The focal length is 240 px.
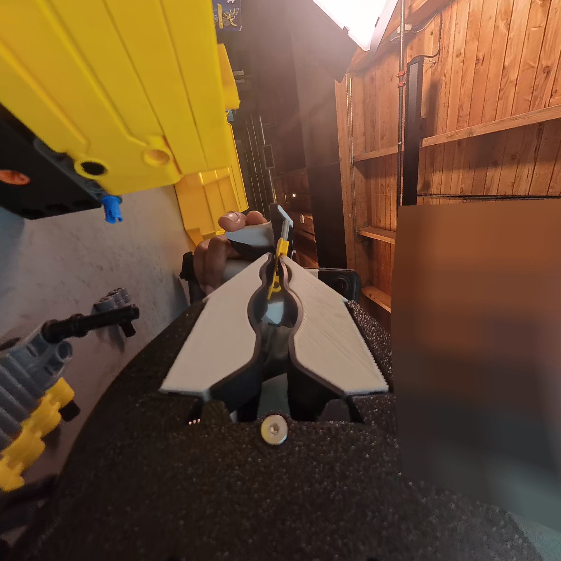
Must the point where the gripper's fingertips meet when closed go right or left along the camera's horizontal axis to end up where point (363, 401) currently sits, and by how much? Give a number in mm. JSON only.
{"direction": "right", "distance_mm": 22}

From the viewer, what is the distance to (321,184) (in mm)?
4121

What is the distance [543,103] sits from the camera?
1.86m

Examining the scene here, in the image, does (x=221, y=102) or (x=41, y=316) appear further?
(x=41, y=316)

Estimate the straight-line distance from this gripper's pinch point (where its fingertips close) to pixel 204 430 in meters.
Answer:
0.11

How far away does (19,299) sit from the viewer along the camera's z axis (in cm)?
7.3

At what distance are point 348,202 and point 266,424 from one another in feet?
15.23

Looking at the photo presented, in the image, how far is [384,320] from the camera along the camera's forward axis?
4.58m

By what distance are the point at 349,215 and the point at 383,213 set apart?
58.8cm

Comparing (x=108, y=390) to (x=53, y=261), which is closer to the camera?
(x=108, y=390)

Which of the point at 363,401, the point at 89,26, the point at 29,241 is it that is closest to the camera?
the point at 89,26

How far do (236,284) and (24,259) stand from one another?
0.07 meters

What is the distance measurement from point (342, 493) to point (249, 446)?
19 mm

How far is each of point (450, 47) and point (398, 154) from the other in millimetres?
1007

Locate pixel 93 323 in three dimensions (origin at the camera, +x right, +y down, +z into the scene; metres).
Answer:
(-0.057, 0.013, 0.072)

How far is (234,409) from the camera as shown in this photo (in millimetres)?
72

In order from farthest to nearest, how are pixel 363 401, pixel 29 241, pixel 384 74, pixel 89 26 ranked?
1. pixel 384 74
2. pixel 29 241
3. pixel 363 401
4. pixel 89 26

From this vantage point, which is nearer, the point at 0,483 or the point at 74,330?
the point at 0,483

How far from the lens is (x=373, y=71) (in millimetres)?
3409

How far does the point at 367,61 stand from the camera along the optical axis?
11.152ft

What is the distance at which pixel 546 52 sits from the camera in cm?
177.4

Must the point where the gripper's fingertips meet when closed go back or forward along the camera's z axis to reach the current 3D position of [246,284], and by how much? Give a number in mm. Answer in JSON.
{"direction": "back", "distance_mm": 46}

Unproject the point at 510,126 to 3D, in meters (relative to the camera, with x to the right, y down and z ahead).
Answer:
(1.822, -1.220, 1.866)

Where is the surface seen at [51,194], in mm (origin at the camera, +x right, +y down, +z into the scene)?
(-73, -27, 75)

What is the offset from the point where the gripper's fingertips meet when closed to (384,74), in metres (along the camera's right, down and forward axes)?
(1.427, -2.822, 3.081)

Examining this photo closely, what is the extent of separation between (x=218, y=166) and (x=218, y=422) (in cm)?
7.3

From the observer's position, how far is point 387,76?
3.20 metres
